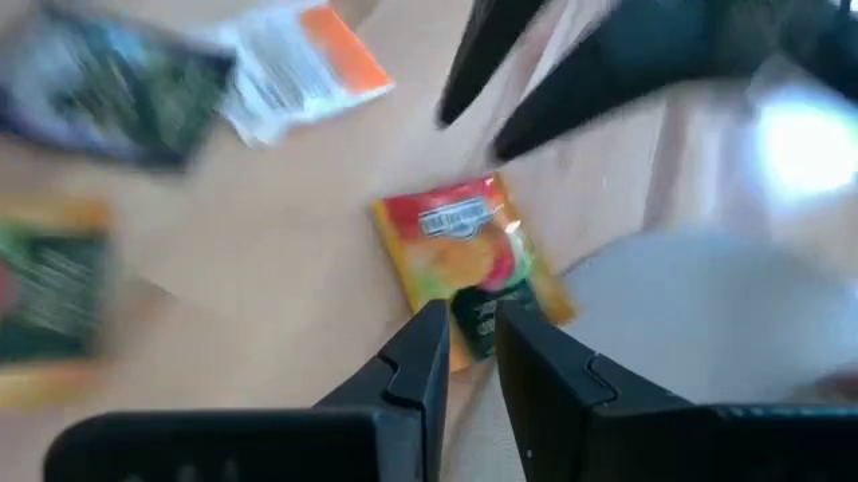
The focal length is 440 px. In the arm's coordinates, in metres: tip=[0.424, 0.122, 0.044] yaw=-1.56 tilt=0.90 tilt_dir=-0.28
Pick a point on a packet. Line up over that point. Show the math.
Packet: pixel (469, 261)
Where the gripper would land: (413, 360)
Error right in the image ≈ 0.021 m
Error up in the image ≈ 0.041 m
Image right, in the arm's axes = (cos(yaw), sin(yaw)) = (cos(-1.56), sin(-1.56)) = (0.011, -1.000)
Image up, in the arm's axes = (-sin(yaw), cos(yaw)) = (1.000, 0.011)
Move = error right · image right + error up · image up = 0.021 · (0.011, -1.000) + 0.041 · (1.000, 0.011) = (0.041, -0.021) m
Target = tip + move = (0.424, 0.122) + (0.041, -0.021) = (0.465, 0.101) m
Length of the move = √(0.041² + (-0.021)²) = 0.046 m
Lined up before the move (within 0.02 m)? 0.046 ≥ 0.02, so no
